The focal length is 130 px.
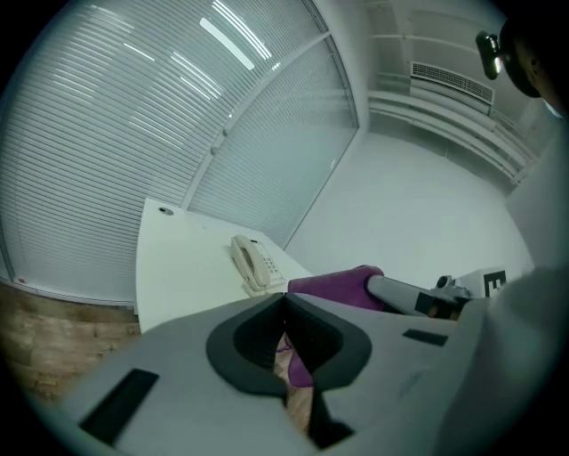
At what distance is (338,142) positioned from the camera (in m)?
1.172

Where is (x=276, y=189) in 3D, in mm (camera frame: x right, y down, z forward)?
(-81, -281, 966)

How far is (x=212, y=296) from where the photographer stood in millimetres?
264

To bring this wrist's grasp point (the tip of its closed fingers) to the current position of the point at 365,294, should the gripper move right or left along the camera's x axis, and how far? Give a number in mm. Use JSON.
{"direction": "right", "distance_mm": 82}

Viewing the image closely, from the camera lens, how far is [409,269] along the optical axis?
0.935m

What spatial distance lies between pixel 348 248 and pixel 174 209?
4.391ft

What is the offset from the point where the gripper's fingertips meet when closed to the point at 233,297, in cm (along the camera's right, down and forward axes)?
(-14.2, 12.1, 19.1)

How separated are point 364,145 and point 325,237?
1.227 meters

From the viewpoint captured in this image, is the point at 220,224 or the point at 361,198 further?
the point at 361,198

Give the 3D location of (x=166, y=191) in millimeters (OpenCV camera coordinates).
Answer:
(-547, -161, 480)

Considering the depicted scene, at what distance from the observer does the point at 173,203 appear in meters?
0.528

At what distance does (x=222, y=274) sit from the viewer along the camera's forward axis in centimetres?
35.5

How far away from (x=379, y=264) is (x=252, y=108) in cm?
149.6

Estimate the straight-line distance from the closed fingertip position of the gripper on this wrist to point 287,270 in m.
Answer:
0.594

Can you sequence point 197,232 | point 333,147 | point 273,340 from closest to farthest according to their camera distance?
point 273,340 → point 197,232 → point 333,147

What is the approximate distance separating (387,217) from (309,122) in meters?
1.077

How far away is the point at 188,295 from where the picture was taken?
8.77 inches

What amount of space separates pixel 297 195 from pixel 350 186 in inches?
24.29

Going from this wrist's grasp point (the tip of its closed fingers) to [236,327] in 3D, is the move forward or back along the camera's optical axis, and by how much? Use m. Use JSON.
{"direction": "back", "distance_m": 0.056}

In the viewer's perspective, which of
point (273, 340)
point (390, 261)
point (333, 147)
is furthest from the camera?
point (333, 147)

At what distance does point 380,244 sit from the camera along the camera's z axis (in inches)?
43.27

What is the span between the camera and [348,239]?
1.226 metres

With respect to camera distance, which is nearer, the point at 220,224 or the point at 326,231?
the point at 220,224

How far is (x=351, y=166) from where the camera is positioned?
1357 mm

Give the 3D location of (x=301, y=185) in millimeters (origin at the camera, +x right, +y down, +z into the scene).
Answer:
(130, -365, 1143)

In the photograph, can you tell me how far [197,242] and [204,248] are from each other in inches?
1.25
